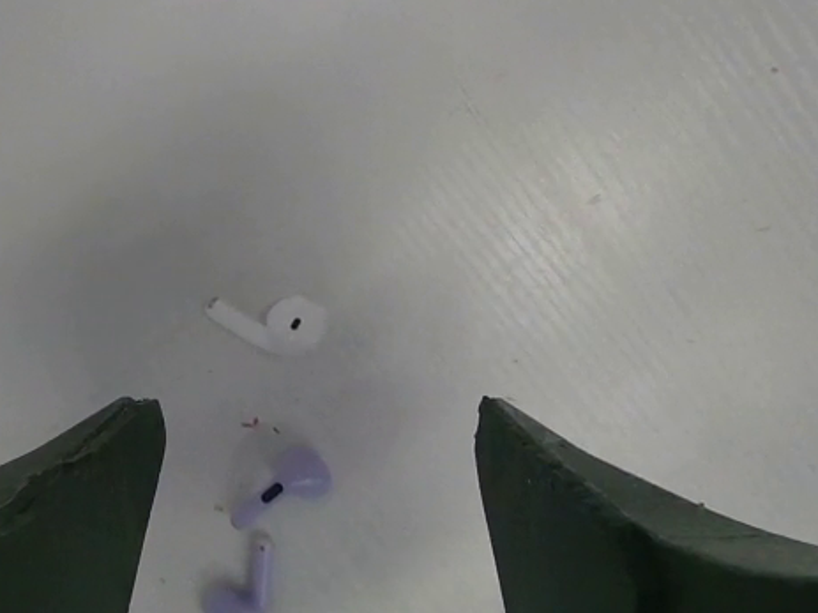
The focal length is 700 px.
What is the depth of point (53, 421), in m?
0.20
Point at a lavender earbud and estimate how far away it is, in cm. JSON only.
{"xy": [232, 610], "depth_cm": 20.1}
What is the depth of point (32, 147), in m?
0.19
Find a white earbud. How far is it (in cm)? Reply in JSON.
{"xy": [295, 324], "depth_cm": 19.6}
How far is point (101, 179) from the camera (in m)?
0.19
